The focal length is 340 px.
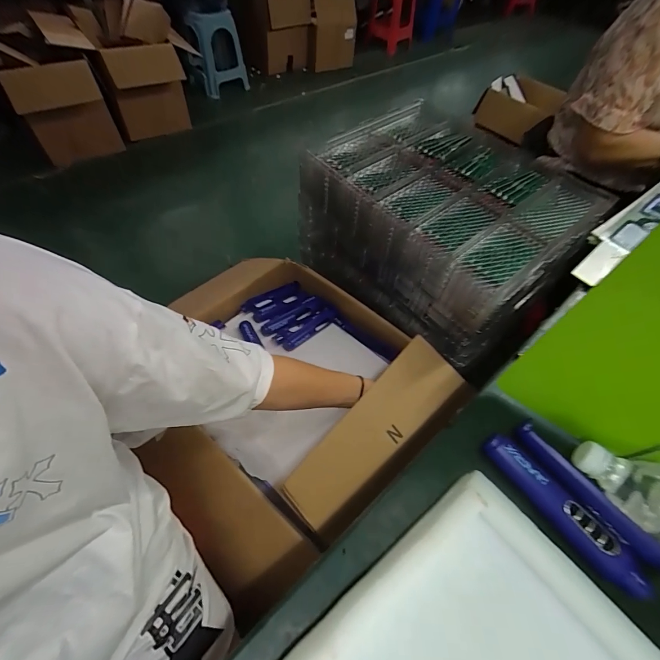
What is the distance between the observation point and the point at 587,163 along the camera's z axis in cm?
82.3

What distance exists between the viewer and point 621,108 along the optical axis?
716 mm

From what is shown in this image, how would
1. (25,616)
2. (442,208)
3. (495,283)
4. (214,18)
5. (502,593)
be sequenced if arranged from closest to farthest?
(502,593)
(25,616)
(495,283)
(442,208)
(214,18)

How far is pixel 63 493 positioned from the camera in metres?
0.289

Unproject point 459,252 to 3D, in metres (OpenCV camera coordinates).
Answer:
(0.245, -0.148, 0.646)

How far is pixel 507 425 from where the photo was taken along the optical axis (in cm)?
39.6

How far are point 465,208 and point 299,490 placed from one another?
645 mm

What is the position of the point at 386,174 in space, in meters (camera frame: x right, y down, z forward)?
(0.128, -0.355, 0.776)

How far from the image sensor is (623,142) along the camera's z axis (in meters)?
0.739

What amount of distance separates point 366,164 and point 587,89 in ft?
1.735

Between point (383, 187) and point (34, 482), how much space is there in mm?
740

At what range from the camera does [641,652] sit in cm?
25.9

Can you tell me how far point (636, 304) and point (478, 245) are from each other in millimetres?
272

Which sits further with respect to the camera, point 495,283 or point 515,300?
point 495,283

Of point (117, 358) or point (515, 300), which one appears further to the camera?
point (515, 300)

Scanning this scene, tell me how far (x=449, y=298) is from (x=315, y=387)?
329mm

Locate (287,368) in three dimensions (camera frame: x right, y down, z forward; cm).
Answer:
(-6.1, 5.5, 48.6)

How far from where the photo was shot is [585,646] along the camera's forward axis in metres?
0.269

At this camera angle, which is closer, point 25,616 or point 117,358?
point 117,358

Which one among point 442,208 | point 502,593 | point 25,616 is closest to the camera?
point 502,593

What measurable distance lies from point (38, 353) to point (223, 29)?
9.226 feet

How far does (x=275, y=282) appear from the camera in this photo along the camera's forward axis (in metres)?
0.867

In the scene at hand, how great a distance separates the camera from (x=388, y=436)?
57.0 centimetres
